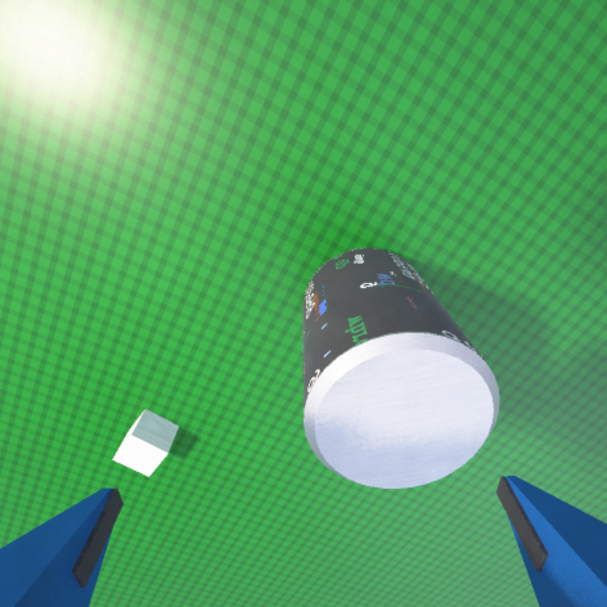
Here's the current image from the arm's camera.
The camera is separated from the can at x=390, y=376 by 13.4 centimeters.
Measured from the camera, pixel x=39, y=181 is 21.5 centimeters away.
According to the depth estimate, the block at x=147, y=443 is 25.4 centimeters from the camera.
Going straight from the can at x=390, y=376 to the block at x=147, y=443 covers 18.9 centimeters.
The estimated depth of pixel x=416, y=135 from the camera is 20.5 centimeters.
